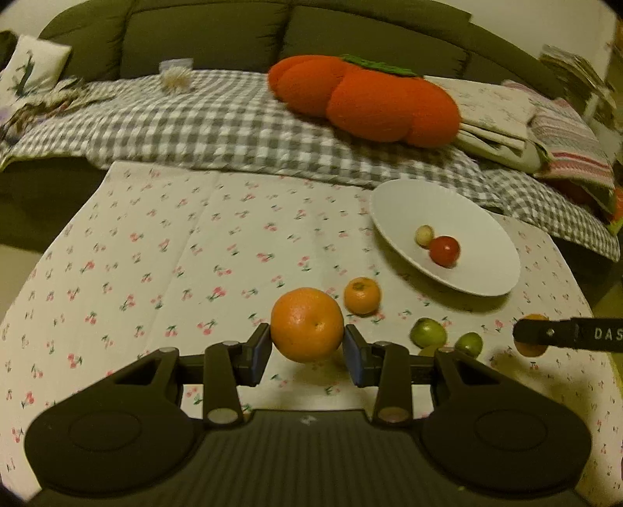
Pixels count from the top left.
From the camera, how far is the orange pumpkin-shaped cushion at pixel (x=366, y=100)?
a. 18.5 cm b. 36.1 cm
b
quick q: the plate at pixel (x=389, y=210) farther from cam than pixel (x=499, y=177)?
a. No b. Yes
a
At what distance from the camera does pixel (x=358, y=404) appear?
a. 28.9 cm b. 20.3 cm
b
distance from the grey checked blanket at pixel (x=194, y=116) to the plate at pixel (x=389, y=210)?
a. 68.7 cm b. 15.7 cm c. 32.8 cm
c
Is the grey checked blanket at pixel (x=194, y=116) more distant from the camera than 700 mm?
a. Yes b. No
b
